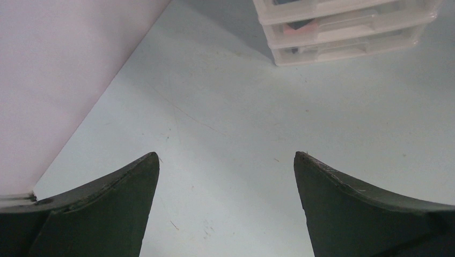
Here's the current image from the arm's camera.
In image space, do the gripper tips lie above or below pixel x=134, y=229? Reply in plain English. The gripper tips appear above pixel x=134, y=229 in the picture.
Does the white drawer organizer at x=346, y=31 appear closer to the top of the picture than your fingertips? Yes.
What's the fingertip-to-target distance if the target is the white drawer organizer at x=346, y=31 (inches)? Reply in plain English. The white drawer organizer is 11.1 in away.
